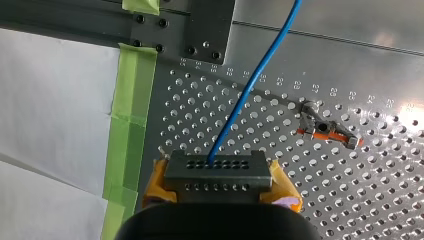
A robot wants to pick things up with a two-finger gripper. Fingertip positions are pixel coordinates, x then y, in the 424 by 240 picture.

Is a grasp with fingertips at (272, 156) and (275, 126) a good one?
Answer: No

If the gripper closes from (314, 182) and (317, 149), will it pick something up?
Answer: No

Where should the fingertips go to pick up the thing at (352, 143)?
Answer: [[316, 147], [325, 108]]

